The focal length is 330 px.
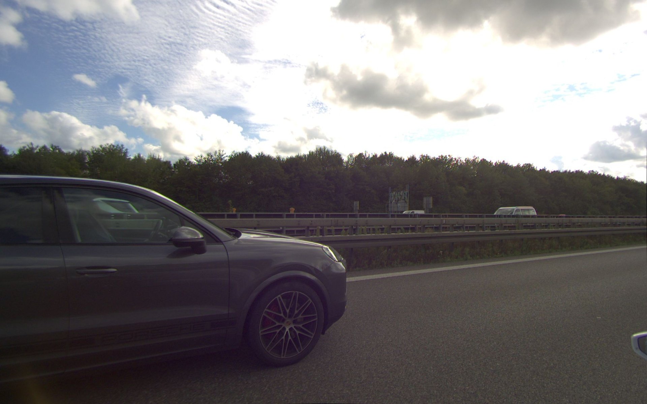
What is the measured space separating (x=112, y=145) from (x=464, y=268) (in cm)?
8143

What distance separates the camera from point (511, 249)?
1130 centimetres

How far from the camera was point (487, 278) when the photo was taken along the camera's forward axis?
6.96 metres

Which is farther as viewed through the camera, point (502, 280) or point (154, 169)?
point (154, 169)

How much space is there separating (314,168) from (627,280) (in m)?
71.0

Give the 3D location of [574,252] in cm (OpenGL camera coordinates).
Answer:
(841, -157, -1125)

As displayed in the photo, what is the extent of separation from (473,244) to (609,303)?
6003 mm

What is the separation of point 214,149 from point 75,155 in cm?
2684

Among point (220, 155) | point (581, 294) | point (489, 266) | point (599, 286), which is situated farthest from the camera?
point (220, 155)

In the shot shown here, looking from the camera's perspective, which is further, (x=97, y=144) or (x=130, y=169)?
(x=97, y=144)

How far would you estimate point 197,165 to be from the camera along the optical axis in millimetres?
73357

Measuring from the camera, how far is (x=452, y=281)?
6672mm

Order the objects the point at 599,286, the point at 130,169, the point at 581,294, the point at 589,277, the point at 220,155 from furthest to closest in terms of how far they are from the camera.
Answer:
the point at 220,155 → the point at 130,169 → the point at 589,277 → the point at 599,286 → the point at 581,294

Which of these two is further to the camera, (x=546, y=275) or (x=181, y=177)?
(x=181, y=177)

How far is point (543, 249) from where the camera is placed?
1181 centimetres

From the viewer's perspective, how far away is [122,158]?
6629cm

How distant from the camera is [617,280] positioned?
705cm

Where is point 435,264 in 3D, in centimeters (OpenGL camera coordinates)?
(282, -147, -852)

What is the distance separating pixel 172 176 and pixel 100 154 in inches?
649

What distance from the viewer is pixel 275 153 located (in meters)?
78.6

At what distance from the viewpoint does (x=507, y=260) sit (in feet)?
30.6

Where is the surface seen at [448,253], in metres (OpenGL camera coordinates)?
(3.78, -1.43, -10.21)

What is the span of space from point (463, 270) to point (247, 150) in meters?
68.3
